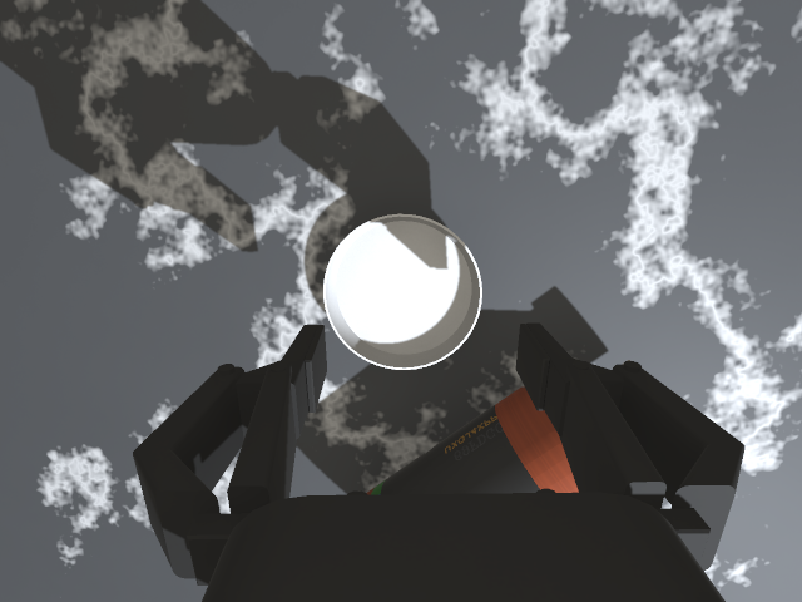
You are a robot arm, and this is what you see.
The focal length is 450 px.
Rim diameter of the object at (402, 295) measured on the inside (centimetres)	7.0
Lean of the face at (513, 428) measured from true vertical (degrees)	25
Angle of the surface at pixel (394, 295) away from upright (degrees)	90
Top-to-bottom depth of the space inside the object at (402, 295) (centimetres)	1.2
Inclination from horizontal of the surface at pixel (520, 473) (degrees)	34
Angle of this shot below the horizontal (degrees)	77
